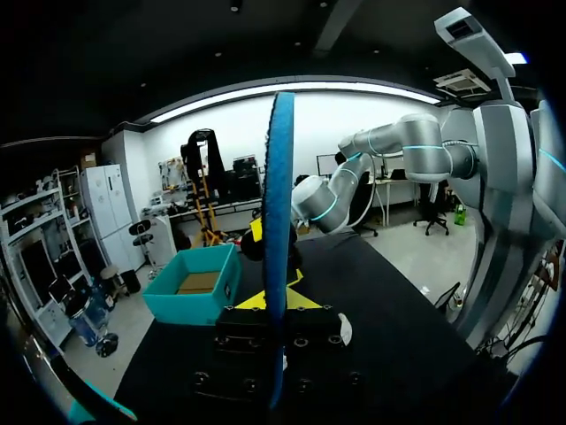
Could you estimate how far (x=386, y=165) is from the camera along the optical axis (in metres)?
2.966

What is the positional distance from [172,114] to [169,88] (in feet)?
1.692

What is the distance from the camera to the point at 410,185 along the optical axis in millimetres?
3300

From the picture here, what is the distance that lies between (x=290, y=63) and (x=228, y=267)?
3.121 meters

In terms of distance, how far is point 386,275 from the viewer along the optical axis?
0.624 m

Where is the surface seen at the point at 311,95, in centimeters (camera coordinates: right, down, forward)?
(54.4, -218.5, 281.4)

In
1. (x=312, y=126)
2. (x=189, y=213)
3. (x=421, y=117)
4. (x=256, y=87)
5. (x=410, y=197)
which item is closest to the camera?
(x=421, y=117)

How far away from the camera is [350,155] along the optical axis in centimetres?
66.0

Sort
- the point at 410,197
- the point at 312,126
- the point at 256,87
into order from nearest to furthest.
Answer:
the point at 256,87
the point at 312,126
the point at 410,197

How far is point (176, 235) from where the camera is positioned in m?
3.091

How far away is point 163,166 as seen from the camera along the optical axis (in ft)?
9.837

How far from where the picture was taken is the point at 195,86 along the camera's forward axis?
225.1cm

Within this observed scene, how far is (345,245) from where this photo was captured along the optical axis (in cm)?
93.4

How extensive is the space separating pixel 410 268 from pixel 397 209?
224.2cm

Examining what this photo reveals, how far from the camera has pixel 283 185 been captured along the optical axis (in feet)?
0.201

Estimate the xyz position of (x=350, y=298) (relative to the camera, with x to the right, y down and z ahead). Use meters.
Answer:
(0.233, 0.275, 0.556)

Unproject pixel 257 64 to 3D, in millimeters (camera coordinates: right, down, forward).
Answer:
(-377, -2437, 2231)

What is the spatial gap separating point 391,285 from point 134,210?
362.9 centimetres

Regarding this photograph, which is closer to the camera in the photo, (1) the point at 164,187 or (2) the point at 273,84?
(2) the point at 273,84

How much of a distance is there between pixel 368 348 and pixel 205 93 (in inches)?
133.39

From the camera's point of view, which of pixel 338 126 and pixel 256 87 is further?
pixel 338 126

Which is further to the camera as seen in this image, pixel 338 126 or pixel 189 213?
pixel 338 126

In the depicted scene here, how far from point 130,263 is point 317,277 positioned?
3.165m
